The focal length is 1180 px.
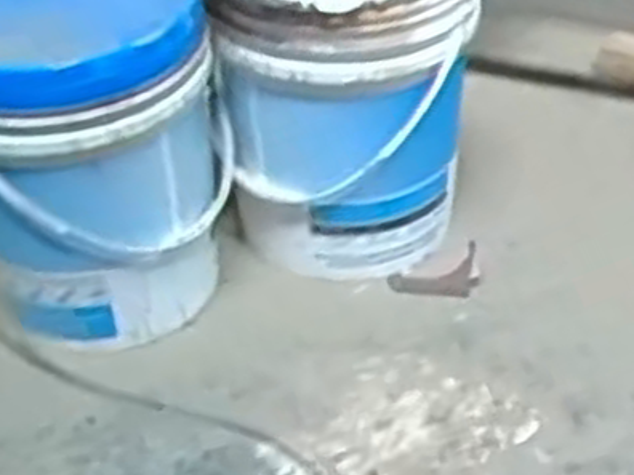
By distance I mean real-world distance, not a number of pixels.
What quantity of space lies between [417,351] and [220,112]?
353mm

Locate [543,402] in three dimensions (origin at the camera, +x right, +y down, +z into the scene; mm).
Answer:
(247, 180, 1271)

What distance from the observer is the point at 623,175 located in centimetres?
162.9

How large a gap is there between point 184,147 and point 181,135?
0.018 m

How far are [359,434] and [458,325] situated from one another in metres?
0.198

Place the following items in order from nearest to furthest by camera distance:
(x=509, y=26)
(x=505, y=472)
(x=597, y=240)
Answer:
(x=505, y=472) → (x=597, y=240) → (x=509, y=26)

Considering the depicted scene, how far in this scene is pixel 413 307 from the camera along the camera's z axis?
1.413 m

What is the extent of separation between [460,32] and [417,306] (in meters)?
0.340

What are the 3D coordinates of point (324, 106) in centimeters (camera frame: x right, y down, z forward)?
(0.8, -14.1, 127.1)

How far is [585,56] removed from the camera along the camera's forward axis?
1.891 metres

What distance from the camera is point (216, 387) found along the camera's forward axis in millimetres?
1324

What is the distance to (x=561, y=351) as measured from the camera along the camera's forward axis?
4.342 ft

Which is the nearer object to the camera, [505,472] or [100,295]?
[505,472]

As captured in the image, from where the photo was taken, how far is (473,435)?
1.235 m

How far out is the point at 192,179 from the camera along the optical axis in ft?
4.510

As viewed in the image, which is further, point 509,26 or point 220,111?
point 509,26

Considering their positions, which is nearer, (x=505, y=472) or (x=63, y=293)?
(x=505, y=472)

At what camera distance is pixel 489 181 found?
1546 millimetres

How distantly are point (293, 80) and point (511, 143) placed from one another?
47.7 cm

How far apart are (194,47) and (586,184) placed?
63.3 centimetres

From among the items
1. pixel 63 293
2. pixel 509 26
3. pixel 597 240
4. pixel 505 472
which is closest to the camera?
pixel 505 472

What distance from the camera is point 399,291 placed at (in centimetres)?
144.1

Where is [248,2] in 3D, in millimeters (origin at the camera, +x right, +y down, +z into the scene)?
(-68, -237, 1200)
